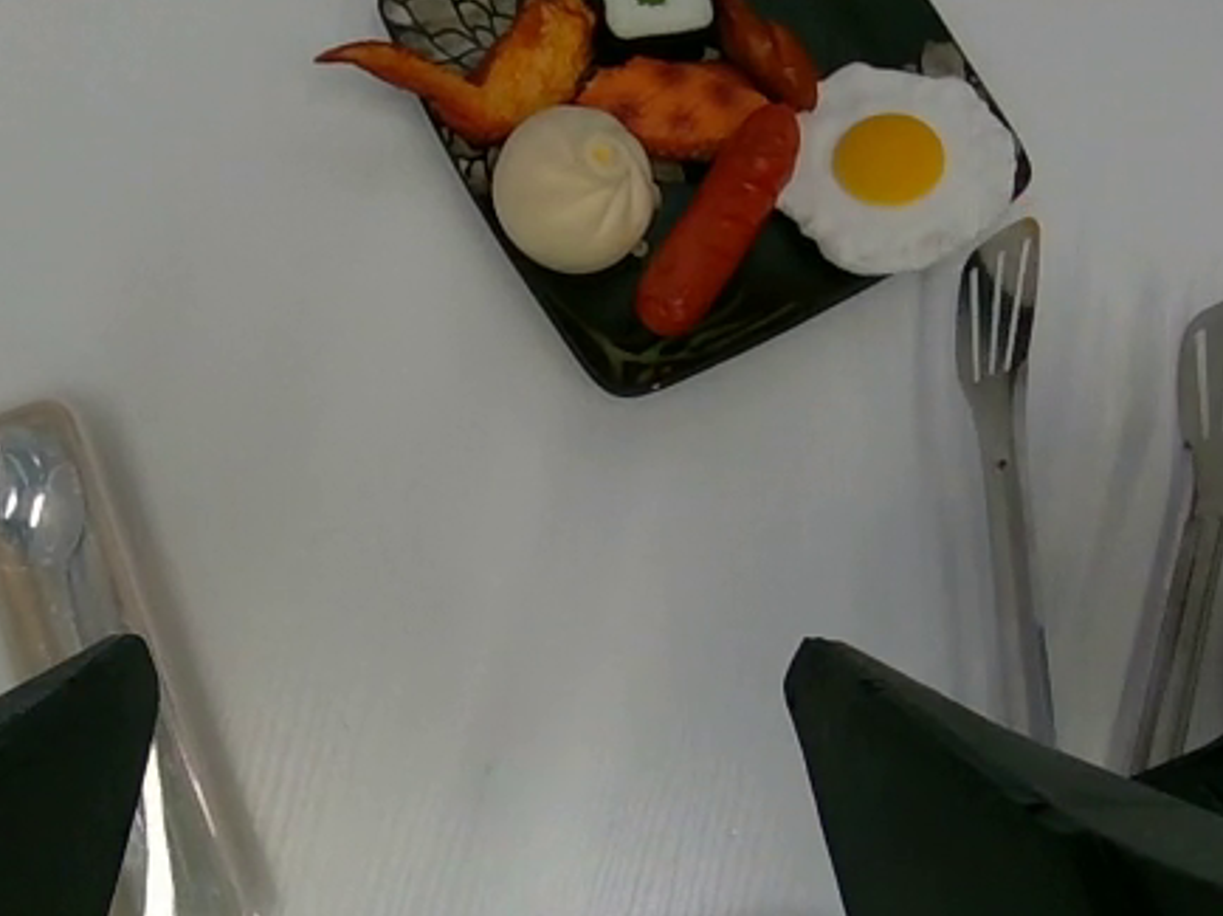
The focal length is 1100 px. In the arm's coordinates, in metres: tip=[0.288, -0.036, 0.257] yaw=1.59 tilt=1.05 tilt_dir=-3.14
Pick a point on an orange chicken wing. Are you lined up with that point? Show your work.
Orange chicken wing: at (539, 63)
Going straight down, the gripper lands at: (465, 715)
Offset right in the picture ≈ 0.024 m
Offset up in the picture ≈ 0.240 m
Picture right, in the arm's axes = (cos(yaw), sin(yaw)) = (cos(1.59), sin(1.59)) = (-0.019, 1.000)
Picture up, in the arm's axes = (-sin(yaw), cos(yaw)) = (-1.000, -0.019)
Move = offset right × picture right + offset up × picture up = 0.024 × (-0.019, 1.000) + 0.240 × (-1.000, -0.019) = (-0.240, 0.019) m
Target = tip + move = (0.288, -0.036) + (-0.240, 0.019) = (0.048, -0.017) m
Length of the move = √((-0.240)² + 0.019²) = 0.241 m
Lined up (within 0.02 m)? 0.241 ≥ 0.02, so no
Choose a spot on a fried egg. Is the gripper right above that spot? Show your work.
Fried egg: at (891, 164)
Going straight down, the gripper lands at: (465, 715)
Offset right in the picture ≈ 0.154 m
Offset up in the picture ≈ 0.202 m
Picture right, in the arm's axes = (cos(yaw), sin(yaw)) = (cos(1.59), sin(1.59)) = (-0.019, 1.000)
Picture up, in the arm's axes = (-sin(yaw), cos(yaw)) = (-1.000, -0.019)
Move = offset right × picture right + offset up × picture up = 0.154 × (-0.019, 1.000) + 0.202 × (-1.000, -0.019) = (-0.205, 0.150) m
Target = tip + move = (0.288, -0.036) + (-0.205, 0.150) = (0.083, 0.114) m
Length of the move = √((-0.205)² + 0.150²) = 0.254 m
Lined up (within 0.02 m)? 0.254 ≥ 0.02, so no
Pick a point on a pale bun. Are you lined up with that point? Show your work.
Pale bun: at (573, 187)
Going straight down, the gripper lands at: (465, 715)
Offset right in the picture ≈ 0.033 m
Offset up in the picture ≈ 0.178 m
Picture right, in the arm's axes = (cos(yaw), sin(yaw)) = (cos(1.59), sin(1.59)) = (-0.019, 1.000)
Picture up, in the arm's axes = (-sin(yaw), cos(yaw)) = (-1.000, -0.019)
Move = offset right × picture right + offset up × picture up = 0.033 × (-0.019, 1.000) + 0.178 × (-1.000, -0.019) = (-0.179, 0.030) m
Target = tip + move = (0.288, -0.036) + (-0.179, 0.030) = (0.109, -0.006) m
Length of the move = √((-0.179)² + 0.030²) = 0.181 m
Lined up (within 0.02 m)? 0.181 ≥ 0.02, so no
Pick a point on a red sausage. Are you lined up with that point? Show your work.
Red sausage: at (711, 263)
Going straight down, the gripper lands at: (465, 715)
Offset right in the picture ≈ 0.084 m
Offset up in the picture ≈ 0.158 m
Picture right, in the arm's axes = (cos(yaw), sin(yaw)) = (cos(1.59), sin(1.59)) = (-0.019, 1.000)
Picture up, in the arm's axes = (-sin(yaw), cos(yaw)) = (-1.000, -0.019)
Move = offset right × picture right + offset up × picture up = 0.084 × (-0.019, 1.000) + 0.158 × (-1.000, -0.019) = (-0.160, 0.081) m
Target = tip + move = (0.288, -0.036) + (-0.160, 0.081) = (0.128, 0.045) m
Length of the move = √((-0.160)² + 0.081²) = 0.179 m
Lined up (within 0.02 m)? 0.179 ≥ 0.02, so no
